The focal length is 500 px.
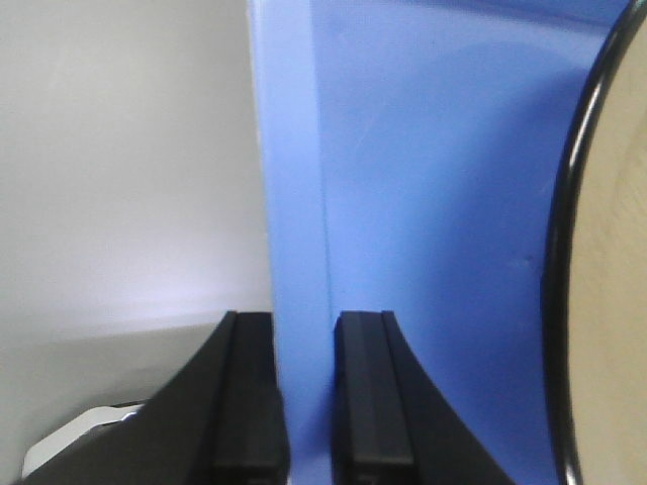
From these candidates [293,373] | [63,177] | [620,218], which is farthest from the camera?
[63,177]

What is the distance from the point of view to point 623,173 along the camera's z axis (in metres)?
0.152

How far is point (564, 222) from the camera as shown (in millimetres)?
112

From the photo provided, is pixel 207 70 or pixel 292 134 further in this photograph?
pixel 207 70

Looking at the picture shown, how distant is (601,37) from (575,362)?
0.493ft

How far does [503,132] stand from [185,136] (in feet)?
3.256

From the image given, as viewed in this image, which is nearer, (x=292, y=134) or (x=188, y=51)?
(x=292, y=134)

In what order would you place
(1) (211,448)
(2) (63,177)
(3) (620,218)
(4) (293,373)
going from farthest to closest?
(2) (63,177), (3) (620,218), (4) (293,373), (1) (211,448)

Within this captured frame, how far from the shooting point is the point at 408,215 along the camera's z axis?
17.0 centimetres

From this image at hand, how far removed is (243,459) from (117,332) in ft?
3.483

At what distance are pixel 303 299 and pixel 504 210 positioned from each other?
0.106 metres

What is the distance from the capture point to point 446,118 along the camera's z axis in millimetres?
171

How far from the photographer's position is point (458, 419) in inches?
3.08

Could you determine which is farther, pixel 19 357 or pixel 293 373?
pixel 19 357

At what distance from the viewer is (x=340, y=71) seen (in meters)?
0.169

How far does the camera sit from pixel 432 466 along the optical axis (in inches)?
2.65

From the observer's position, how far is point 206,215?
107.5 centimetres

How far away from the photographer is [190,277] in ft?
3.462

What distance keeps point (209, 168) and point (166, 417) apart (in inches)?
41.67

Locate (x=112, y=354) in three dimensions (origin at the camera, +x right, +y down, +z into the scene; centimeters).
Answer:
(-41.7, 28.1, 105.5)

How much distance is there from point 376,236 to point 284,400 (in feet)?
0.281

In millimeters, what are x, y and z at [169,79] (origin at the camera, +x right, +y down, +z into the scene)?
(-308, -306, 1086)

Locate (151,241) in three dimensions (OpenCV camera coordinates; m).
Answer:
(-0.331, 0.045, 1.035)
